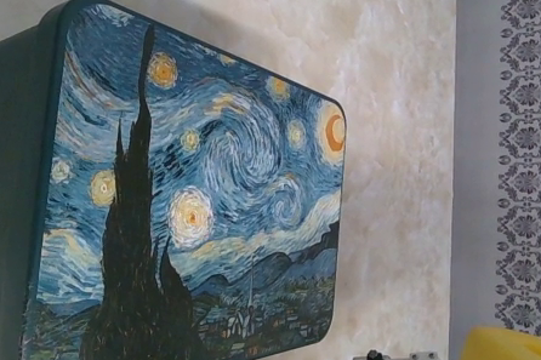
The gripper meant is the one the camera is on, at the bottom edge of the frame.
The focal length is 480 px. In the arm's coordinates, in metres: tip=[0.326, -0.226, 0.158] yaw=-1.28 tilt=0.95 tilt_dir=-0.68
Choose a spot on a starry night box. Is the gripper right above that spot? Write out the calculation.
Starry night box: pixel (146, 239)
Going straight down, the gripper lands at: (46, 294)
Error right in the image: about 0.036 m
Error up in the image: about 0.013 m
Image right, in the arm's axes = (cos(yaw), sin(yaw)) = (cos(-1.28), sin(-1.28)) = (0.287, -0.958)
Image up, in the arm's axes = (-sin(yaw), cos(yaw)) = (0.958, 0.287)
Move = error right * image right + error up * image up = 0.036 * (0.287, -0.958) + 0.013 * (0.958, 0.287) = (0.023, -0.031) m
Goal = tip + move = (0.326, -0.226) + (0.023, -0.031) = (0.349, -0.257) m
Distance to move = sqrt(0.023^2 + (-0.031)^2) = 0.039 m
Lined up (within 0.02 m)? 0.039 >= 0.02, so no
